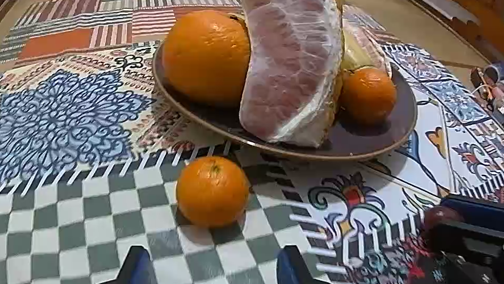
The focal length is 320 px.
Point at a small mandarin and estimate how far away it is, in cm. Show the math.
Location: (212, 191)
Opposite edges: (174, 192), (249, 192)
Size in the image = 249 − 174 = 75 px
Physical size ≈ 3.3 cm
Distance from the camera = focal length × physical size / size in the image = 320 × 3.3 / 75 = 14.1 cm
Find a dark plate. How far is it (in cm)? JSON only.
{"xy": [398, 135], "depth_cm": 17.4}
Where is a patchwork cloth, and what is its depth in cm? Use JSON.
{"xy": [57, 117], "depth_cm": 20.5}
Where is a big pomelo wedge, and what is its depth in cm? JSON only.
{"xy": [291, 43], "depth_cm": 14.9}
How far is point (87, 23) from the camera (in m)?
0.715
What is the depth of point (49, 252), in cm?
13.6
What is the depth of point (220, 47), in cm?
15.9
